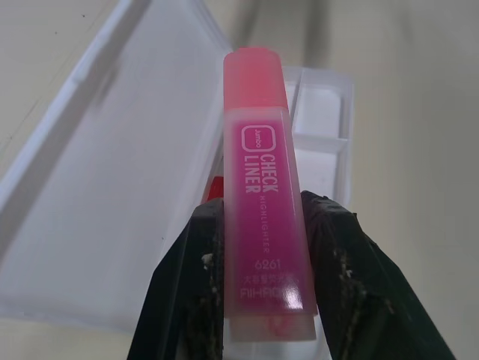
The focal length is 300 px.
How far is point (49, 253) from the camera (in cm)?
10.9
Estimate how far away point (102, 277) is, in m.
0.130
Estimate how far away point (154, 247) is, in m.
0.157
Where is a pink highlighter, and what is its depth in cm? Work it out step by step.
Location: (265, 203)
Edge pixels: (224, 195), (300, 195)
Apparent size = 300 - 224 = 76 px
True size: about 2.4 cm
Depth = focal length * true size / apparent size = 300 * 2.4 / 76 = 9.5 cm
